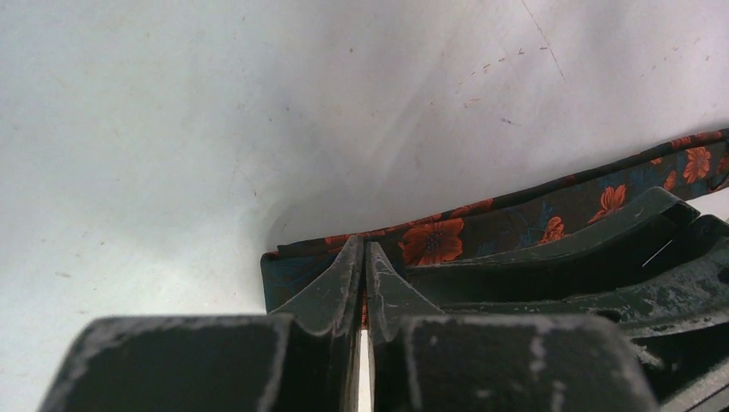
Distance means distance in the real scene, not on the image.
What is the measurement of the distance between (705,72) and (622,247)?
0.300 m

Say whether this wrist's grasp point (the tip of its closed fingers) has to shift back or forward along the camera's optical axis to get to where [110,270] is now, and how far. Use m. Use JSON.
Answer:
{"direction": "back", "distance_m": 0.019}

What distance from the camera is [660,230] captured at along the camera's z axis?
0.451ft

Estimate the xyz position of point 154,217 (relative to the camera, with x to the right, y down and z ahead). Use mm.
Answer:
(-77, 4, 133)

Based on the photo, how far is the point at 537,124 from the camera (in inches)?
8.90

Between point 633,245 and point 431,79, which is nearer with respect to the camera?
point 633,245

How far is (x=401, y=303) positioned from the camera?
8.4cm

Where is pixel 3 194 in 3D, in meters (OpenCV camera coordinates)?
(-0.111, -0.004, 0.111)

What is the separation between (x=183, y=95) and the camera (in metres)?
0.129

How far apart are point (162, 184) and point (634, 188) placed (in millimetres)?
317

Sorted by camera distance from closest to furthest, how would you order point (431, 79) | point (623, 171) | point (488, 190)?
point (431, 79) < point (488, 190) < point (623, 171)

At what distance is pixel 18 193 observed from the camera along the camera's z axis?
113 millimetres

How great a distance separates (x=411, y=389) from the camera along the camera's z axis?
3.1cm

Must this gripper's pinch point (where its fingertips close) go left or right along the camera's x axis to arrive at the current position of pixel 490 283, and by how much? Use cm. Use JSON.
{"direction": "right", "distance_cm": 5.4}

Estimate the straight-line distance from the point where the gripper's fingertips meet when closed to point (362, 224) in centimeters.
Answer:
3.2

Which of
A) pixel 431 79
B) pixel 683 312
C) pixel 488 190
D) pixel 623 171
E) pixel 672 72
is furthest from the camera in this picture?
pixel 672 72

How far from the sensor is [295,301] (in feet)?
0.281

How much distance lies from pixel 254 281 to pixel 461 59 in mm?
146

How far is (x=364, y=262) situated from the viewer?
0.120m

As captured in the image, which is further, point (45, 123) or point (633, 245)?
point (633, 245)

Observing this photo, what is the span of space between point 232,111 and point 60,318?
94mm

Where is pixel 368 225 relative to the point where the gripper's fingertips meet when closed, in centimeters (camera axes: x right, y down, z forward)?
(0.3, -0.9, 3.2)

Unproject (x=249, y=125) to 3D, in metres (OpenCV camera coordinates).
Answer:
(-0.045, -0.031, 0.142)

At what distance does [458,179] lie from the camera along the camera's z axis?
0.671ft

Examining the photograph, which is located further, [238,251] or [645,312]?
[238,251]

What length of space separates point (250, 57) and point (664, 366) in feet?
0.547
